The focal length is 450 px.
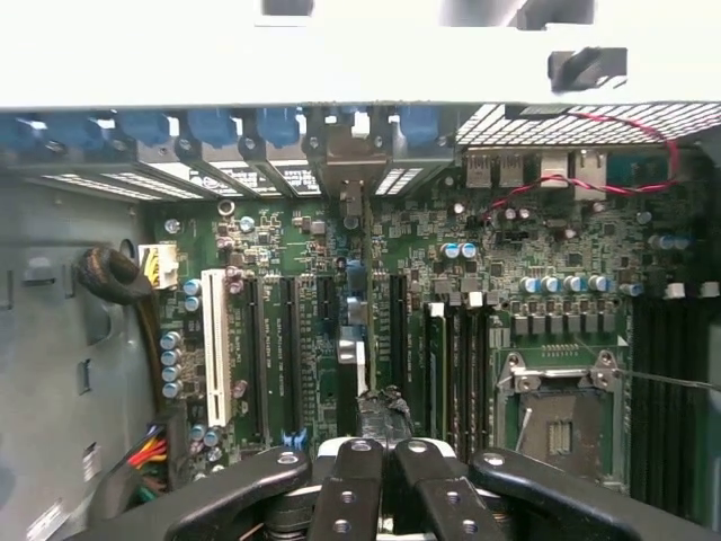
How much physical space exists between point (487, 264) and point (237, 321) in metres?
0.147

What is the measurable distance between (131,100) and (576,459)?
28.6cm

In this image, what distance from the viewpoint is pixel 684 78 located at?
10.3 centimetres

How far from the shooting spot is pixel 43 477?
0.542ft

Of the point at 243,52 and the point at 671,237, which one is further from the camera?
the point at 671,237

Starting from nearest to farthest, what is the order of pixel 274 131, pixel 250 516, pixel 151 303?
pixel 250 516 < pixel 274 131 < pixel 151 303

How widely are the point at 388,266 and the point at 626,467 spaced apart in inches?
7.46

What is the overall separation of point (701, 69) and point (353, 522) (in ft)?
0.411

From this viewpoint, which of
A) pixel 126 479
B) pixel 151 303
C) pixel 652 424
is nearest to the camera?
pixel 126 479

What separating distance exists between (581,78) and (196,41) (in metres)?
0.088

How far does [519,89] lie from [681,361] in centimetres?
24.2

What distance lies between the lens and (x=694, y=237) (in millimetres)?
258

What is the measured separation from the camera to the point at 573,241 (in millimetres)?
256

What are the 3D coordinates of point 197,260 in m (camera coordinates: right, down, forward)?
(-0.091, -0.008, 0.250)

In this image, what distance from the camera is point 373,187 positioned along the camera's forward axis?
20.6 centimetres

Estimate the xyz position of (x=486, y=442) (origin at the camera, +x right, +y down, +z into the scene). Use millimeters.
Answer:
(74, 98, 259)

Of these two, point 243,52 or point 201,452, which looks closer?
point 243,52

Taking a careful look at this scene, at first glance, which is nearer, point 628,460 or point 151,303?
point 151,303

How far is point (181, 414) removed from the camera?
0.247m

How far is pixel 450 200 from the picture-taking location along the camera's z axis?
25.2 centimetres

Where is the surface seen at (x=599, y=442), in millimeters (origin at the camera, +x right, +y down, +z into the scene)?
(144, 100, 264)

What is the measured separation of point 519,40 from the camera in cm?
10.0

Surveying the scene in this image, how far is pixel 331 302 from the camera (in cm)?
25.0
